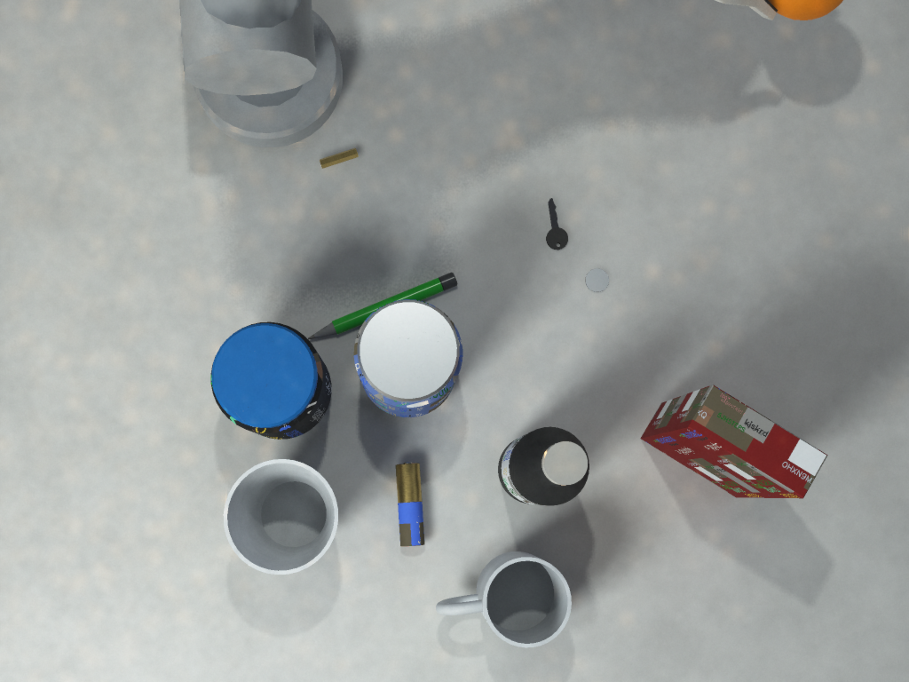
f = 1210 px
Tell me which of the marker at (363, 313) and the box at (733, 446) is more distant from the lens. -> The marker.
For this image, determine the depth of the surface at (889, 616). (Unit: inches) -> 41.7 inches.
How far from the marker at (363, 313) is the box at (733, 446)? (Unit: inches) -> 13.7 inches.
